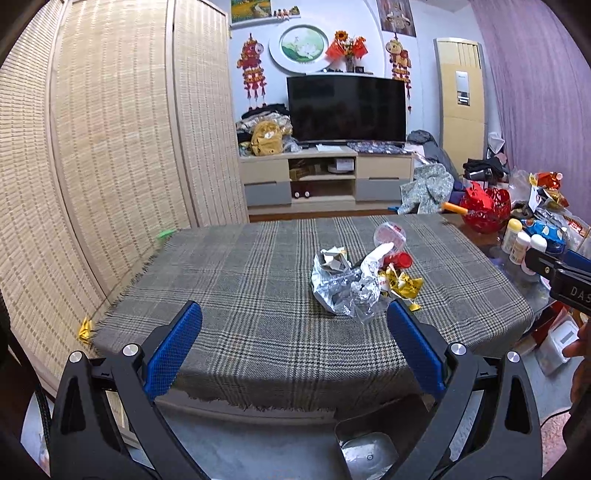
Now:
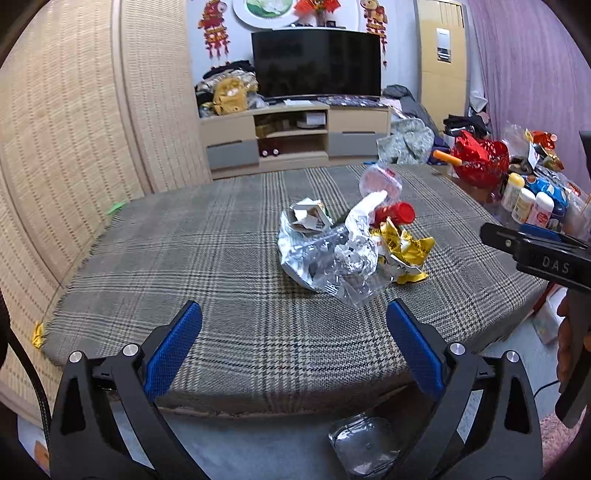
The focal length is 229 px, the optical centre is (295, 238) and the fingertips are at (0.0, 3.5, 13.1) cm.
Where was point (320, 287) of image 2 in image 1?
[338, 309]
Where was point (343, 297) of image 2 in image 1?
[353, 317]
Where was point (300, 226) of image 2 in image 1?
[327, 267]
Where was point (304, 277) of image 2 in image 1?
[328, 303]
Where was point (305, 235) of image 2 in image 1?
[331, 273]
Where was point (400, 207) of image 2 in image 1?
[400, 256]
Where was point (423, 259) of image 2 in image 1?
[416, 294]
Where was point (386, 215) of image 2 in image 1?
[390, 261]
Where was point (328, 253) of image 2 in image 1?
[347, 287]
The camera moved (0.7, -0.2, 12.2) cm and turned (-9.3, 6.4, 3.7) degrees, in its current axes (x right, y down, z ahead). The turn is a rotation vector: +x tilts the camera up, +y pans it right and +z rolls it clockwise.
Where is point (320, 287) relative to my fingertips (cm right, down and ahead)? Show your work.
In image 1: (338, 309)
Lens distortion: too large to triangulate
Depth: about 27.5 cm
Right of the camera = (x - centre x) * depth / focal length = (320 - 295) * 27.5 / 229 = 3.0 cm
Down from the camera = (y - centre y) * depth / focal length = (287 - 238) * 27.5 / 229 = 5.9 cm
Offset = (right, down, depth) - fingertips = (3.0, 5.9, 27.5) - (0.0, 3.5, 13.1) = (3.0, 2.4, 14.4) cm
Between the fingers? no
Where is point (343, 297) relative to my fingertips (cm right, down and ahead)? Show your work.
In image 1: (353, 317)
Lens distortion: too large to triangulate
Depth: about 25.9 cm
Right of the camera: about 5.6 cm
Down from the camera: about 7.0 cm
Offset = (right, down, depth) - fingertips = (5.6, 7.0, 25.9) - (0.0, 3.5, 13.1) = (5.6, 3.5, 12.8) cm
Between the fingers? no
